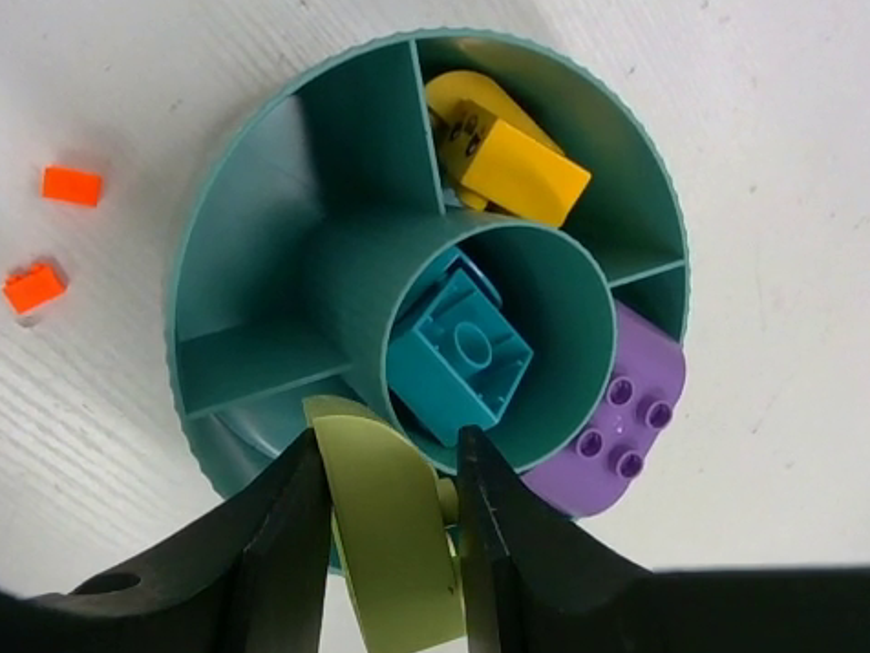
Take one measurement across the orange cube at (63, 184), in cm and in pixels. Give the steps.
Actual size ≈ 1.7 cm
Edges: (42, 180), (99, 191)
Apparent size = √((99 − 42)² + (191 − 180)²) = 58 px
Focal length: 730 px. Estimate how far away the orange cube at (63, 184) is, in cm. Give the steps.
Depth = focal length × actual size / apparent size = 730 × 1.7 / 58 = 21.4 cm
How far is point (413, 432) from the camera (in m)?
0.187
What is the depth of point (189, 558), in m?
0.082
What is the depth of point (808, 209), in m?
0.349
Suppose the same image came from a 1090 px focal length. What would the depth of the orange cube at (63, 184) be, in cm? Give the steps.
Depth = focal length × actual size / apparent size = 1090 × 1.7 / 58 = 31.9 cm
